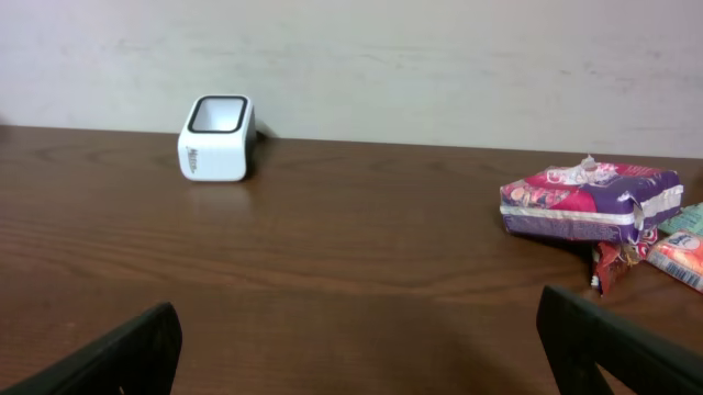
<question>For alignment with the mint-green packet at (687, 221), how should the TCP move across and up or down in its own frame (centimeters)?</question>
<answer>right by 34.6, down by 10.3</answer>
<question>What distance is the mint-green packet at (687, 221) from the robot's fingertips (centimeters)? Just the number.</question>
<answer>43.9</answer>
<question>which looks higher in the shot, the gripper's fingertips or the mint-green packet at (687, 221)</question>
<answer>the mint-green packet at (687, 221)</answer>
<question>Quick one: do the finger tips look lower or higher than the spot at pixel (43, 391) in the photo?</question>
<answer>higher</answer>
